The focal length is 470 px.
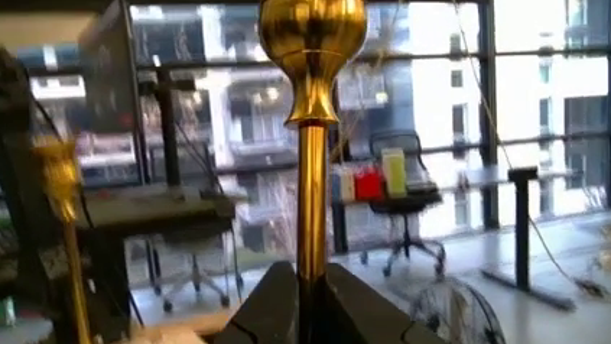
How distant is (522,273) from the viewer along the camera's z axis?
3.237m

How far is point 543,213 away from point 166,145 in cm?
428.5

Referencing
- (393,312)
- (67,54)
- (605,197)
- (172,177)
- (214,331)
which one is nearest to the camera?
(393,312)

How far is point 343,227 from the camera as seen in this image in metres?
3.990

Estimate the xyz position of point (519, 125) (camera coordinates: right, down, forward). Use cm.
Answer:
(202.5, -44.0, 464.6)

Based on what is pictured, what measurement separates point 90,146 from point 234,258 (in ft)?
4.487

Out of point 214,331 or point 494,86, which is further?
point 494,86

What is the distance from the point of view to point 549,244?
4.025m

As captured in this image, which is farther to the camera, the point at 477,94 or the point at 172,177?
the point at 477,94

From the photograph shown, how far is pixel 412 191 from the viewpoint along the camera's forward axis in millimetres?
2503

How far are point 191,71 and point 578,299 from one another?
3.096 metres

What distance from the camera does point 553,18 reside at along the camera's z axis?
472.4 centimetres

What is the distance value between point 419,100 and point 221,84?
1.781 m

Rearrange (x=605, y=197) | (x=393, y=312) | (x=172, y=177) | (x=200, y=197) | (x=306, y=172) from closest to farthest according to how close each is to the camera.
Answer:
(x=393, y=312) → (x=306, y=172) → (x=200, y=197) → (x=172, y=177) → (x=605, y=197)

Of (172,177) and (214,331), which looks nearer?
(214,331)

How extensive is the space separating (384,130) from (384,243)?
990 millimetres

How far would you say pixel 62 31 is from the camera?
3.271m

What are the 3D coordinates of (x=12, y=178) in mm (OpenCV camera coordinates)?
(-338, 7, 510)

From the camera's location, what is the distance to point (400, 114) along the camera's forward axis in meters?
4.266

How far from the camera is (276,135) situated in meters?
3.907

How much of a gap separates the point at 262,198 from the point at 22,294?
10.569 feet

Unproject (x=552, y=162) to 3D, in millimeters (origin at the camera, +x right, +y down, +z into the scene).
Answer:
(2409, -84, 4776)

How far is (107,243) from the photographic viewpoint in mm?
1022
